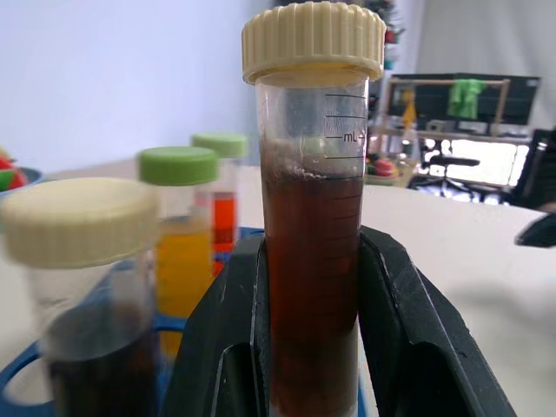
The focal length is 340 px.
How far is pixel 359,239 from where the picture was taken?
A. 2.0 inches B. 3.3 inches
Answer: B.
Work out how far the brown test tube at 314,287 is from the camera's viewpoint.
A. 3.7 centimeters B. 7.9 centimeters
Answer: B.
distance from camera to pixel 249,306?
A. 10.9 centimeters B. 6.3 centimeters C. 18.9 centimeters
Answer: B.
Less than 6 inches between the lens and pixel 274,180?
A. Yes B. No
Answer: A.
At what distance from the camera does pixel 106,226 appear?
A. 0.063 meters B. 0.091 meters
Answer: B.
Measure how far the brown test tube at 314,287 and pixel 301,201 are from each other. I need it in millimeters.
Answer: 20 millimeters
